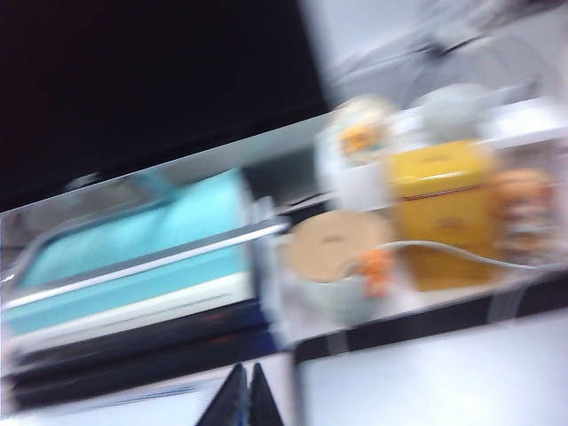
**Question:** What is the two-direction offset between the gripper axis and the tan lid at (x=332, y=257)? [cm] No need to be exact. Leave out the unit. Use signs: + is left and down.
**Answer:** -4, 15

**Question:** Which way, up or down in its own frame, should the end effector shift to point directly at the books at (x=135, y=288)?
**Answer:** down

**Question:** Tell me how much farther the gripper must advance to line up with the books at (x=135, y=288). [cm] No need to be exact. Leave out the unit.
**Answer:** 24

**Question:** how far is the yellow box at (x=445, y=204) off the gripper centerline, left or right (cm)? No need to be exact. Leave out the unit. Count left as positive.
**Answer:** -14

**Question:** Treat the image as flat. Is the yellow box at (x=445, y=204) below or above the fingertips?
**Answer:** above

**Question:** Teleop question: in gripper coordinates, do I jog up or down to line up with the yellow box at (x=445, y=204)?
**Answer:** down

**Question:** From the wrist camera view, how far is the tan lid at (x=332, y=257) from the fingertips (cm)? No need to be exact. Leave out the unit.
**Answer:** 29

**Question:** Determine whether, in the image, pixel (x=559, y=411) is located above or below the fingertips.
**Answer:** below

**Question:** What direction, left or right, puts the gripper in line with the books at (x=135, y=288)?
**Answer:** left

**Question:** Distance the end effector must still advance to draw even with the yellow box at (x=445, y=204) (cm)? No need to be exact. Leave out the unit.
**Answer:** 25

